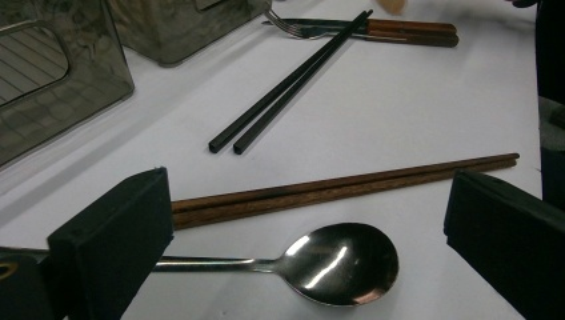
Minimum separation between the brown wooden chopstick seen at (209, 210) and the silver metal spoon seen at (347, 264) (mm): 14
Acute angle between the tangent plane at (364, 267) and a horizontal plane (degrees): 5
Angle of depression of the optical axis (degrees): 50
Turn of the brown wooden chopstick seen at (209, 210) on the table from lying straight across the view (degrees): 14
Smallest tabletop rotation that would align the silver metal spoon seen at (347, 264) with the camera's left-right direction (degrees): 1
